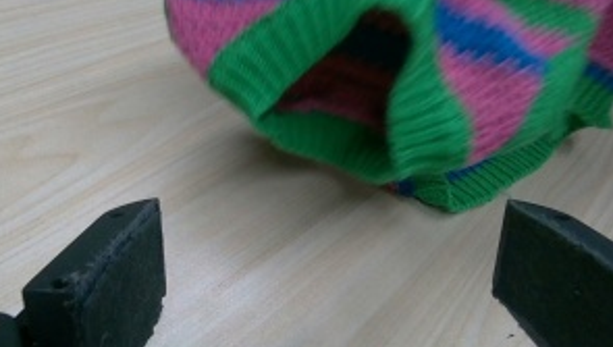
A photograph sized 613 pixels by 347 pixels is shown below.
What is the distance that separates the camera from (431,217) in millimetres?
199

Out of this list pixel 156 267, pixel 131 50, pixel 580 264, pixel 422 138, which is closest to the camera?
pixel 580 264

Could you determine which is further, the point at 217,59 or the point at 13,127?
the point at 13,127

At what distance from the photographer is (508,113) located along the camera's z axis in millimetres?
146

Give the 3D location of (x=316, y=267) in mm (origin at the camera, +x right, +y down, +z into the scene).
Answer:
(4, 36, 171)

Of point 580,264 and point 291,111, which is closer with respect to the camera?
point 580,264

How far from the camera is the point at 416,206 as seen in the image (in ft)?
0.664

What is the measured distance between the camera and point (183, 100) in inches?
8.75

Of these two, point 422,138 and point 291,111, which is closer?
point 422,138

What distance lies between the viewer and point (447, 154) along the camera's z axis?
0.144m

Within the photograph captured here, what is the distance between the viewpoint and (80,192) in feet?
0.572

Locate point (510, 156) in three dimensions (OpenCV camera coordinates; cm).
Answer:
(9.6, -0.8, 21.7)

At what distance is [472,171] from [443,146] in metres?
0.072

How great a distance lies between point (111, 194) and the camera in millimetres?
177

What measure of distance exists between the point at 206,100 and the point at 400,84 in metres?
0.117

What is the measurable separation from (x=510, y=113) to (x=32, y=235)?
0.169 meters

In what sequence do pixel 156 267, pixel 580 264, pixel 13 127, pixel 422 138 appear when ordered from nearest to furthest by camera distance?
pixel 580 264 → pixel 156 267 → pixel 422 138 → pixel 13 127

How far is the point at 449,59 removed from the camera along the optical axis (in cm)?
14.7

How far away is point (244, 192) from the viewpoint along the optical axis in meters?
0.190

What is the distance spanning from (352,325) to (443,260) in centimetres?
5.1

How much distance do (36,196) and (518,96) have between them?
0.577ft

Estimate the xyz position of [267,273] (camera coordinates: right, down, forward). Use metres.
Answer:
(-0.015, 0.037, 0.165)

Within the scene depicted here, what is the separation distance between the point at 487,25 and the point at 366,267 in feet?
0.311
